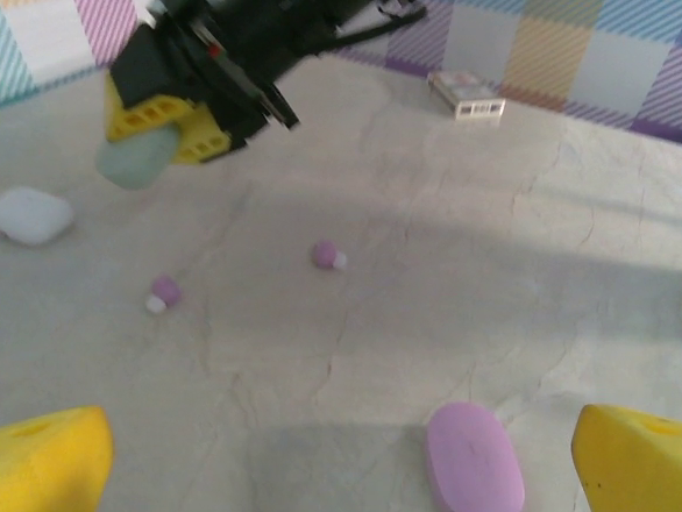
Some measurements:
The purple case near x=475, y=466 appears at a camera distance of 21.5 centimetres.
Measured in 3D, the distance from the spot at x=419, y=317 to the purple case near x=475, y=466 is 10.8 centimetres.
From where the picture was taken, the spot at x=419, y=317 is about 30.5 centimetres away.
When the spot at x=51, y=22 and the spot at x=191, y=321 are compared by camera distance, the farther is the spot at x=51, y=22.
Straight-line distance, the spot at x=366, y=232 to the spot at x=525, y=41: 40.9 centimetres.
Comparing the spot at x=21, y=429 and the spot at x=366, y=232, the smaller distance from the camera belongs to the spot at x=21, y=429.
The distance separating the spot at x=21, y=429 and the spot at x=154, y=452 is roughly 17.4 centimetres.
